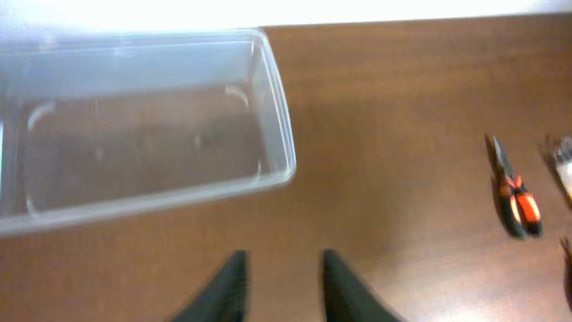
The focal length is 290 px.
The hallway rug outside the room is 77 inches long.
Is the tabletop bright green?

No, it's brown.

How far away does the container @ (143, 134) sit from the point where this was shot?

~37.9 cm

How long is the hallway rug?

The hallway rug is 77 inches long.

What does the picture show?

A blurry view of a brown tabletop with a pale, open tray on the left, a few tool-like items on the right, and dark gripper fingers at the bottom.

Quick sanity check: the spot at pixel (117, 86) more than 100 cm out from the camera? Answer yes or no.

No

